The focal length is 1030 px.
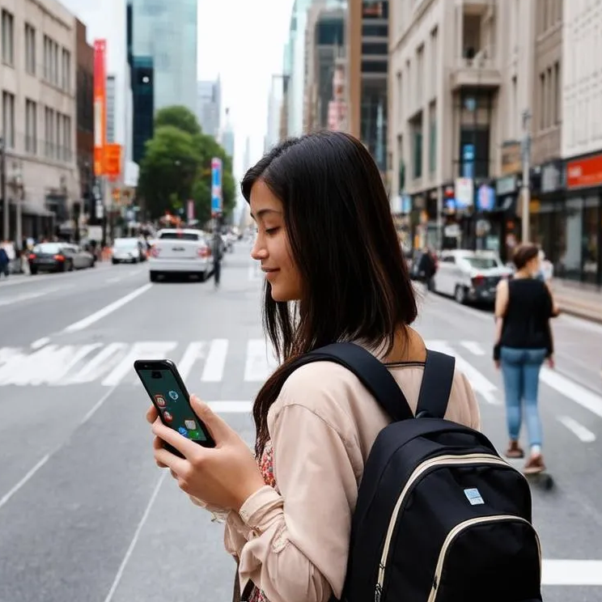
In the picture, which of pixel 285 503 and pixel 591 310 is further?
pixel 591 310

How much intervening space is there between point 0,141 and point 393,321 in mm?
61201

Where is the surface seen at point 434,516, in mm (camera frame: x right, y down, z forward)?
(223, 359, 1689)

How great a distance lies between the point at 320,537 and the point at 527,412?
7.11 metres

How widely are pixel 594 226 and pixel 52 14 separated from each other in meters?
52.0

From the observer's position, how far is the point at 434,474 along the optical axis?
172 cm

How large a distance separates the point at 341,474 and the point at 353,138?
28.2 inches

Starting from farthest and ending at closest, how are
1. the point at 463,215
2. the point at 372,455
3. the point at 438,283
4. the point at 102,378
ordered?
the point at 463,215
the point at 438,283
the point at 102,378
the point at 372,455

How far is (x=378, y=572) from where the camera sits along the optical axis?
5.77 ft

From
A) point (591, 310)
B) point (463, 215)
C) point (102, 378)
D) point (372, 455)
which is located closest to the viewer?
point (372, 455)

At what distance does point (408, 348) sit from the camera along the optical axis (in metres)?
2.05

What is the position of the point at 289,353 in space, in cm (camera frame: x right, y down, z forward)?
(-3, 12, 234)

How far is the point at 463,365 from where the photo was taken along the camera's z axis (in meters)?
15.8

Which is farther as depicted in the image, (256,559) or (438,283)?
(438,283)

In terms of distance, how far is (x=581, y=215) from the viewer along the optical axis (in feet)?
131

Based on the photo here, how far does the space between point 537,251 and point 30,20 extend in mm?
68181

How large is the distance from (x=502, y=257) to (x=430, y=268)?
54.2 ft

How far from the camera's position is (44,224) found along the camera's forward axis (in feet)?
247

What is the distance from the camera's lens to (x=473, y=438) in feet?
6.07

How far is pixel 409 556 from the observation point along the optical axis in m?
1.71

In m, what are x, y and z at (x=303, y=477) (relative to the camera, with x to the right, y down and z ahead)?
(0.00, 0.32, 1.83)

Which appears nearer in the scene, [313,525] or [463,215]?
[313,525]

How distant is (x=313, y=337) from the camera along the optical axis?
2101 millimetres
